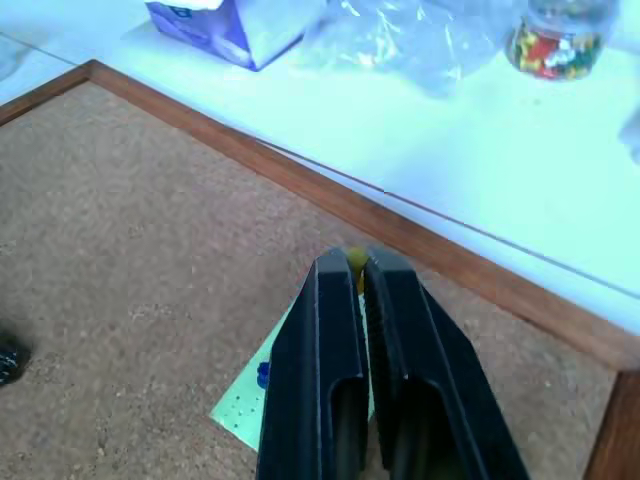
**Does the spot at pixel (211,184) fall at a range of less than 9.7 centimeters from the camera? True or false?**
False.

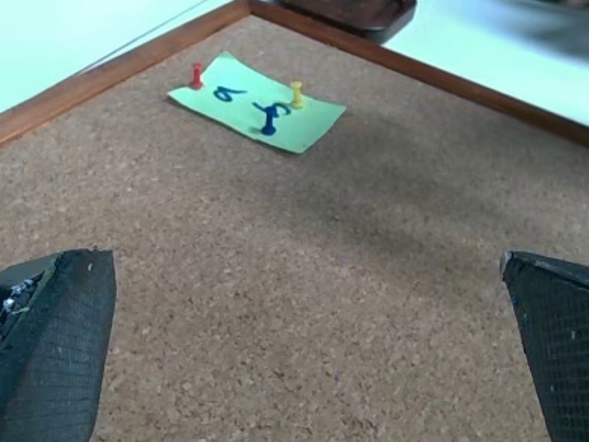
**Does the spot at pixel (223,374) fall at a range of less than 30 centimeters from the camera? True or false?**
True.

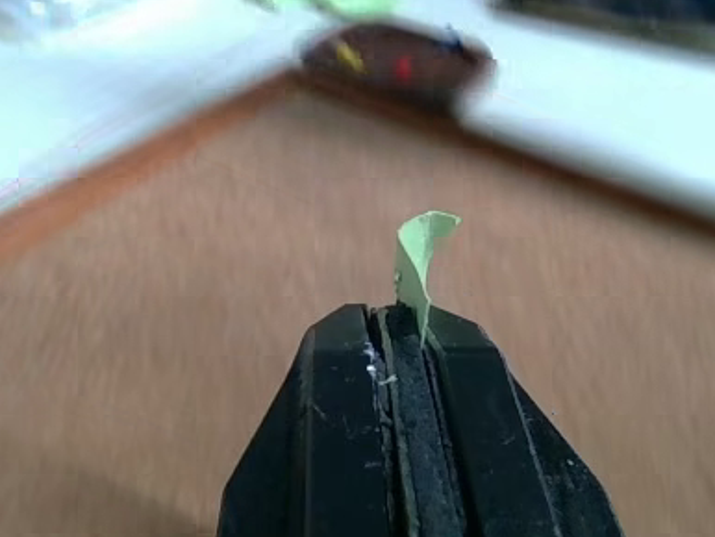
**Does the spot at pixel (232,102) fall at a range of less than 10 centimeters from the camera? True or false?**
False.

